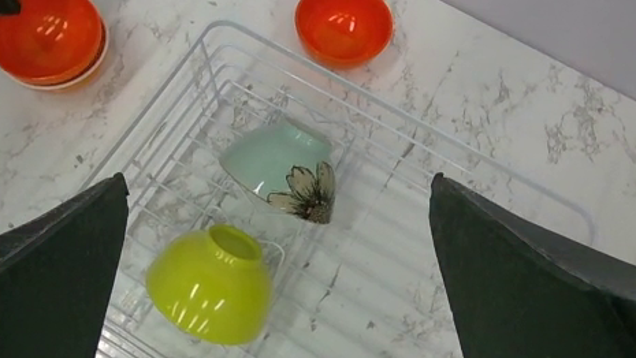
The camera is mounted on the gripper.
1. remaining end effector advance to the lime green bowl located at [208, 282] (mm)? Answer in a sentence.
Moving straight along its axis, the tool tip reaches the level of the lime green bowl located at [208, 282] after 92 millimetres.
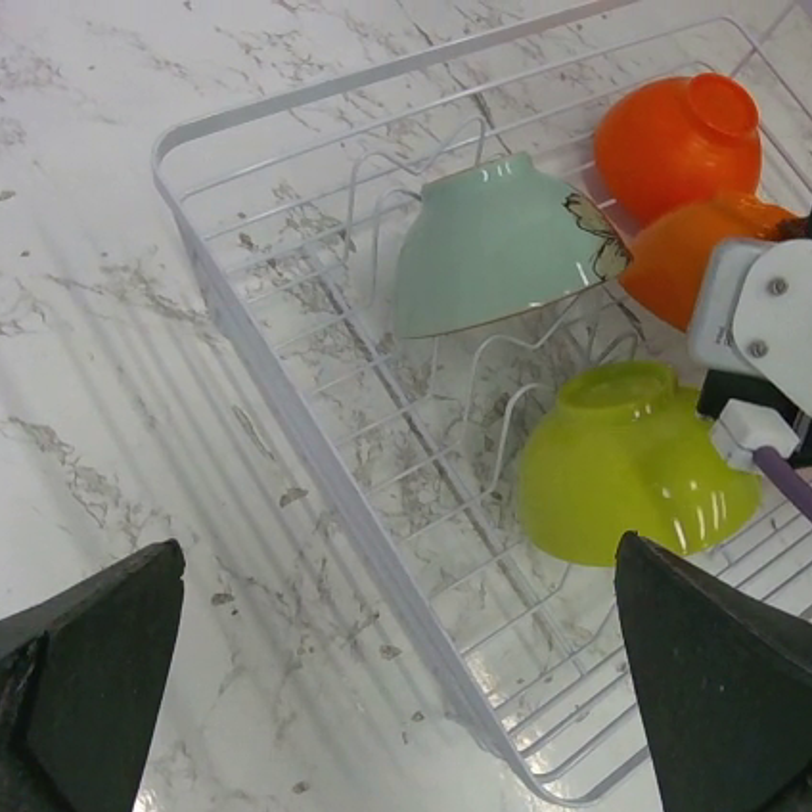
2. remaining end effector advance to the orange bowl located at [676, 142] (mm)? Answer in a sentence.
Moving straight along its axis, the tool tip reaches the level of the orange bowl located at [676, 142] after 350 millimetres.
